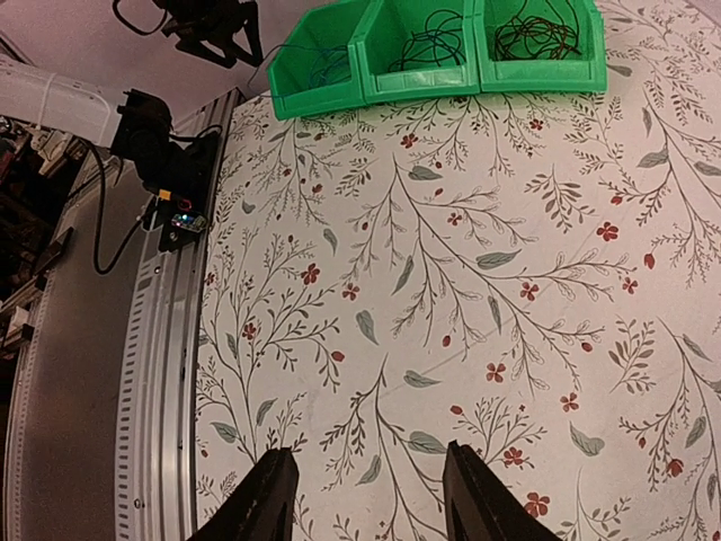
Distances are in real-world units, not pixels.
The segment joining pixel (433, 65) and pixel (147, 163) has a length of 0.36 metres.
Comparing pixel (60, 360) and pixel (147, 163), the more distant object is pixel (60, 360).
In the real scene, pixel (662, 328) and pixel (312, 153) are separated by 0.38 metres, point to point.
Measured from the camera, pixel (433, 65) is 0.40 metres away.
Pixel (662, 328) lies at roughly 0.20 metres from the camera.
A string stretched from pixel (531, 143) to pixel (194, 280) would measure 0.37 metres.
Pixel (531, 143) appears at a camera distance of 0.31 metres.
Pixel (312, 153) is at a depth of 0.42 metres.
